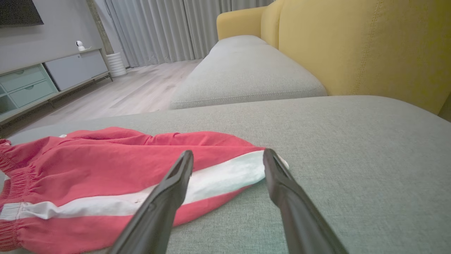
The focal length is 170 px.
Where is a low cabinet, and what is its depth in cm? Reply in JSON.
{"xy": [53, 74], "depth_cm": 178.5}
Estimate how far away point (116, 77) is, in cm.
293.2
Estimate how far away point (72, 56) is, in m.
2.013
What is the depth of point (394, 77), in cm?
43.5
